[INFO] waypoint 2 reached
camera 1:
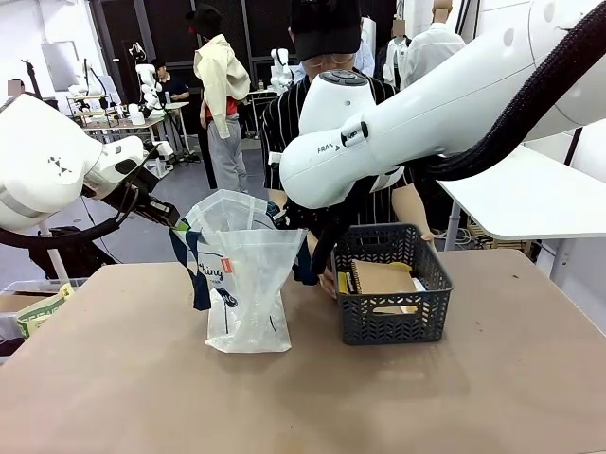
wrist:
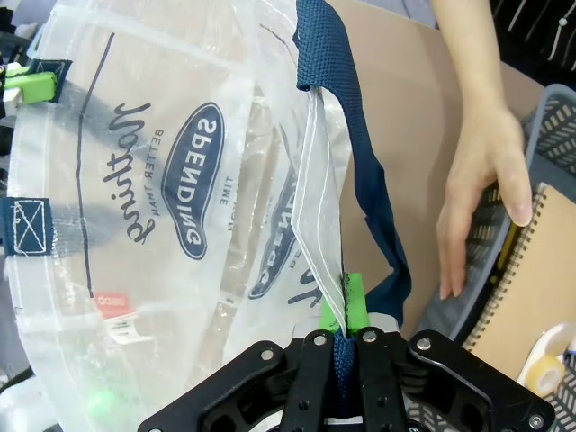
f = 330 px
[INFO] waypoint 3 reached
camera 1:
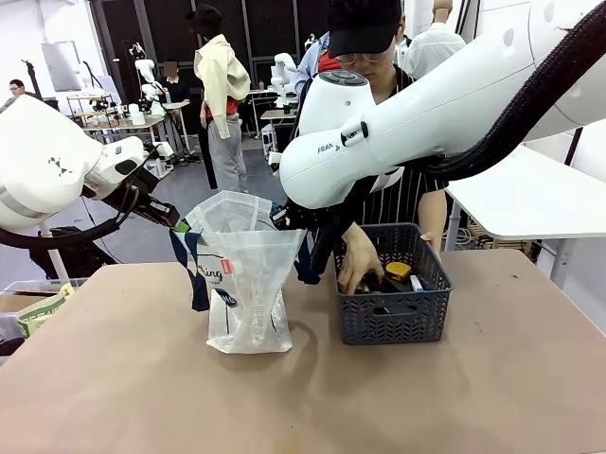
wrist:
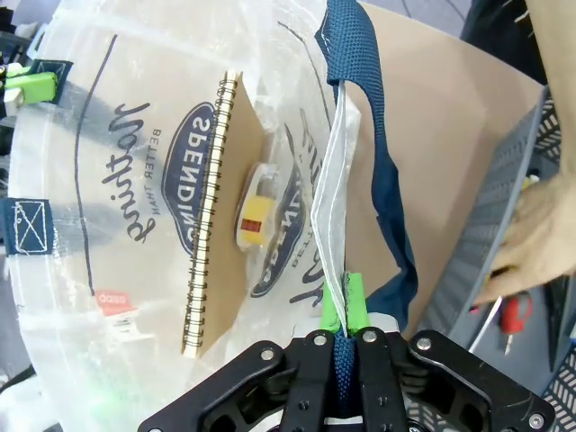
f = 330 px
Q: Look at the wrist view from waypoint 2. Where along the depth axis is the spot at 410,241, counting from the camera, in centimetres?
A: roughly 33.5 cm
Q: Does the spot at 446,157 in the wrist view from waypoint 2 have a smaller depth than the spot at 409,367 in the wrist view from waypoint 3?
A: no
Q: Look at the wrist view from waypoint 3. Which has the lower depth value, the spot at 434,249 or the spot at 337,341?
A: the spot at 337,341
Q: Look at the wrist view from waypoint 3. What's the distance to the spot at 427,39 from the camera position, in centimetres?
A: roughly 32.3 cm
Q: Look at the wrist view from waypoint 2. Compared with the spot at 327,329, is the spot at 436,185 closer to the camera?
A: no
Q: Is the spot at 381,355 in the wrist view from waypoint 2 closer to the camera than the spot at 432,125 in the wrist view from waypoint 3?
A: yes
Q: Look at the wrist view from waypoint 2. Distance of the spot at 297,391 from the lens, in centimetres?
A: roughly 8.2 cm
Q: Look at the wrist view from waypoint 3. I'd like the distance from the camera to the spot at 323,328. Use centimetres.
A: roughly 11.8 cm
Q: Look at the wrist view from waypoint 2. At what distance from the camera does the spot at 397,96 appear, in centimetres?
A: roughly 33.8 cm
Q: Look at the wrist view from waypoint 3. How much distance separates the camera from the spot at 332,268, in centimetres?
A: roughly 12.4 cm
